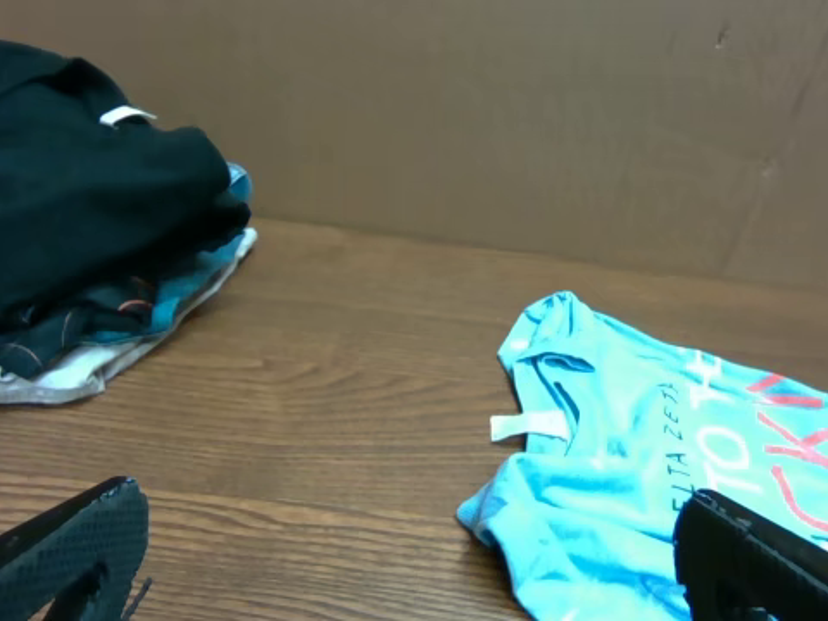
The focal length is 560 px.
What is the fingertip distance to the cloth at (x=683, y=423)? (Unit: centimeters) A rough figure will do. 36 centimeters
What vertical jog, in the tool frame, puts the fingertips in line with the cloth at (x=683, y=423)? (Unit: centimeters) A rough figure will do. down by 17 centimeters
